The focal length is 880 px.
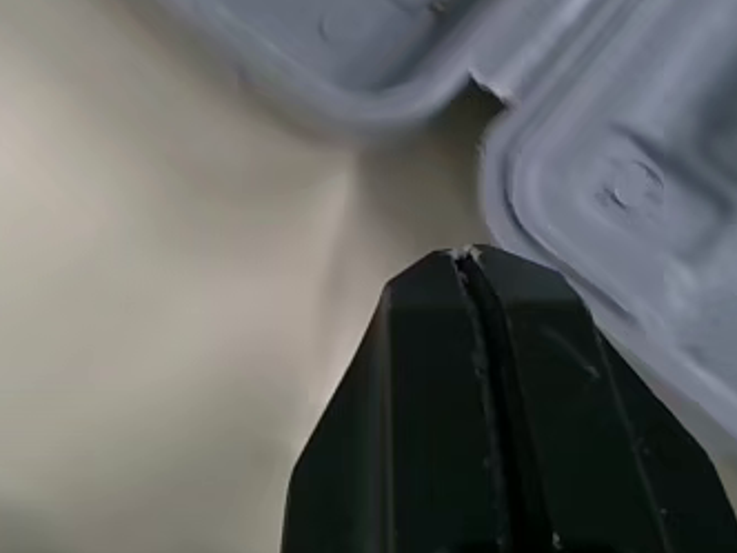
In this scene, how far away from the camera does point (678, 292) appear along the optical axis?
0.128m

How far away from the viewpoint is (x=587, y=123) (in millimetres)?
136

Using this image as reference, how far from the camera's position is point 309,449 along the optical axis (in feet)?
0.223

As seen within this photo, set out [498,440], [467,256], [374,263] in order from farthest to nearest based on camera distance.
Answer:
1. [374,263]
2. [467,256]
3. [498,440]

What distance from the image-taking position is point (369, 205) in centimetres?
14.3

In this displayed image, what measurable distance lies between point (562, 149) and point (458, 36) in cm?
2.5

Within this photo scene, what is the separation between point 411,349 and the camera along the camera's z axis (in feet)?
0.234

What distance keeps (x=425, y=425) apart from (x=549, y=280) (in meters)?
0.024

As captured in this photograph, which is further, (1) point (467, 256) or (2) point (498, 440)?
(1) point (467, 256)

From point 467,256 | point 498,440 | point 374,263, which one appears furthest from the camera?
point 374,263

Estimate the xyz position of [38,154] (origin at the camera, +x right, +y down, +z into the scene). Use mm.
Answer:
(-56, -21, 147)

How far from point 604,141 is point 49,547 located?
0.330 feet

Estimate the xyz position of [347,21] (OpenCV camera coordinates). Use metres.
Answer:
(-0.004, -0.044, 0.147)

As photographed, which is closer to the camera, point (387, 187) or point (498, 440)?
point (498, 440)

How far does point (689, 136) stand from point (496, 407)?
0.088m

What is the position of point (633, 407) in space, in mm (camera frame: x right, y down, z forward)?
(20, 10, 67)

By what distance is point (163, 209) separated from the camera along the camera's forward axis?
146 mm

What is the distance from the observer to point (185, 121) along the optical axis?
0.149 m

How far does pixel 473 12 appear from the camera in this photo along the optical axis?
0.459 feet

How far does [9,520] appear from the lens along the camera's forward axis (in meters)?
0.128

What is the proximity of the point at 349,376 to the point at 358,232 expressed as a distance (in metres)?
0.070
